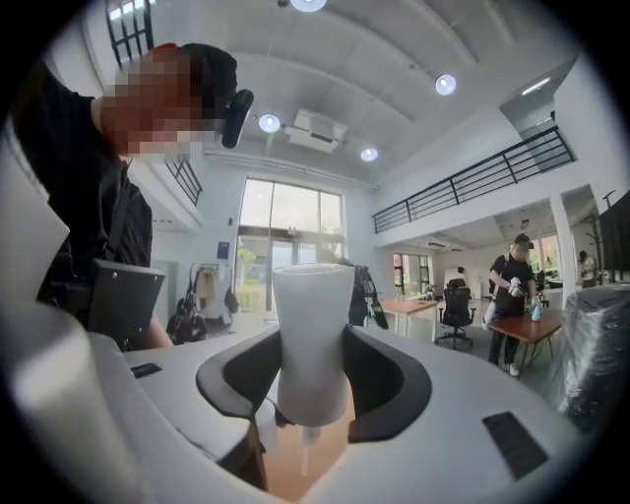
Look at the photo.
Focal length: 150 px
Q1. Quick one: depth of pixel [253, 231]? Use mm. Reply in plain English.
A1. The camera sees pixel [253, 231] at a depth of 4615 mm.

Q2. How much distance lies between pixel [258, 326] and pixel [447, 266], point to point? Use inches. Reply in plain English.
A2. Pixel [447, 266] lies at a distance from pixel [258, 326] of about 370.5 in.

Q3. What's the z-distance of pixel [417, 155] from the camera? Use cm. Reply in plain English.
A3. The camera sees pixel [417, 155] at a depth of 406.9 cm.

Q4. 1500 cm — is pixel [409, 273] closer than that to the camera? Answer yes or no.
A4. yes

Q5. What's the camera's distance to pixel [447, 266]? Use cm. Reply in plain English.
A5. Relative to the camera, pixel [447, 266] sits at a depth of 654.2 cm.

